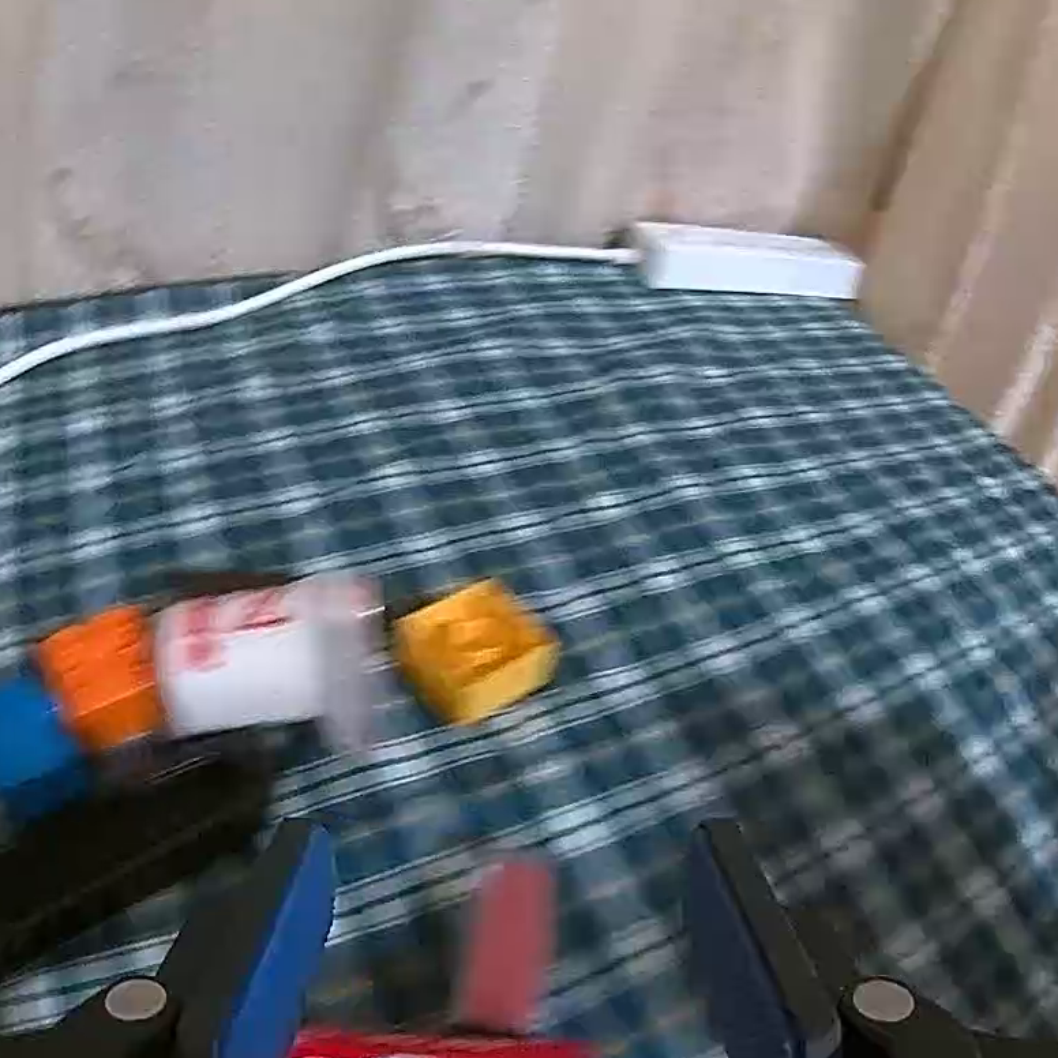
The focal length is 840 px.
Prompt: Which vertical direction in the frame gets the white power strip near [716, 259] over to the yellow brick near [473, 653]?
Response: Down

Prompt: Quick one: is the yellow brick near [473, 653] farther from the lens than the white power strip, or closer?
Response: Closer

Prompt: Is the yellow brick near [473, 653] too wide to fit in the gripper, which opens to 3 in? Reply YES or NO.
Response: NO

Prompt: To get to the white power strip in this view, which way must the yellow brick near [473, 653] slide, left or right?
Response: Right

